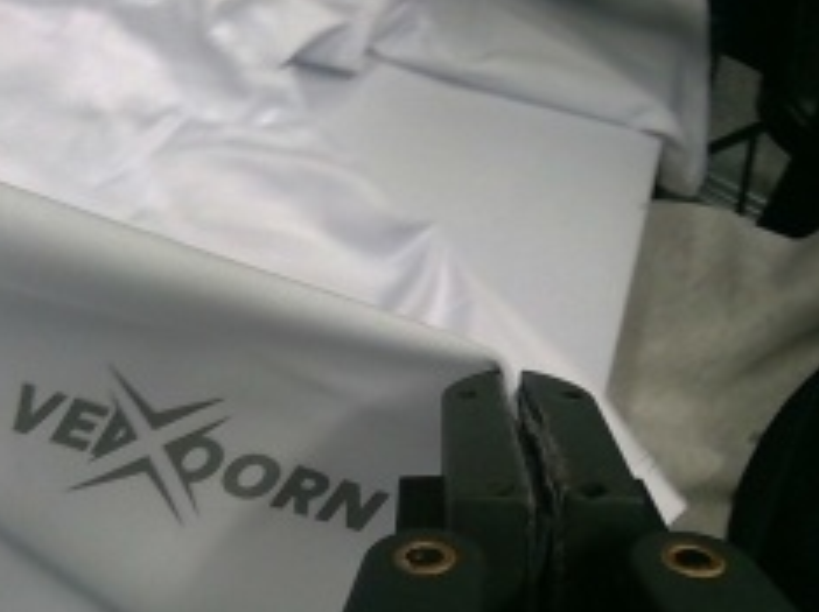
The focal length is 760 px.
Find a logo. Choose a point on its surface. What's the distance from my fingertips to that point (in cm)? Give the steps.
Where the fingertips would meet: at (509, 438), depth: about 11.4 cm
Logo: at (148, 445), depth: about 13.5 cm
Ahead = object depth - fingertip depth = 13.5 - 11.4 = 2.1 cm
Right of the fingertips: about -6.2 cm
Down from the fingertips: about 0.3 cm
Distance = sqrt(ahead^2 + right^2 + down^2) = sqrt(2.1^2 + (-6.2)^2 + 0.3^2) = 6.6 cm
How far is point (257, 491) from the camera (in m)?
0.139
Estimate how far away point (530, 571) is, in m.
0.082
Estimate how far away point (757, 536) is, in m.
0.285
